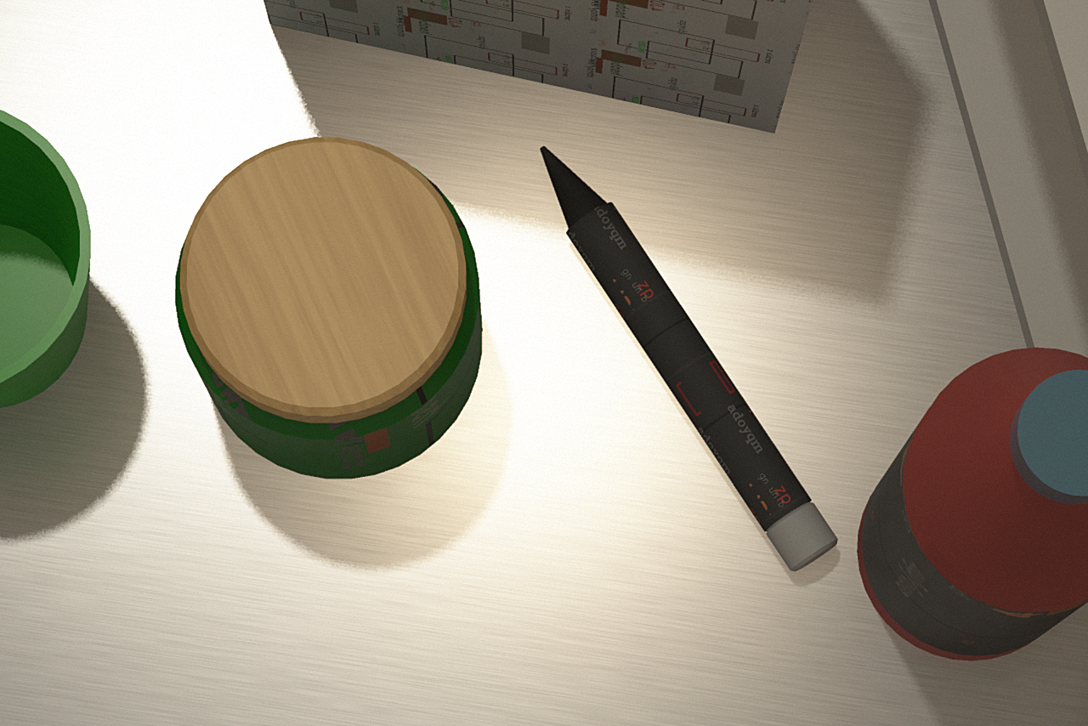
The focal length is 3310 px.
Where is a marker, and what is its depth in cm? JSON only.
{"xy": [691, 371], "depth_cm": 96.8}
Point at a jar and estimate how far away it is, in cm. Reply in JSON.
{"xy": [331, 307], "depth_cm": 89.1}
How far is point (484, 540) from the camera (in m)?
0.975
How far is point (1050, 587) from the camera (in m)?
0.824
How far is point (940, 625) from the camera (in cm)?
91.3
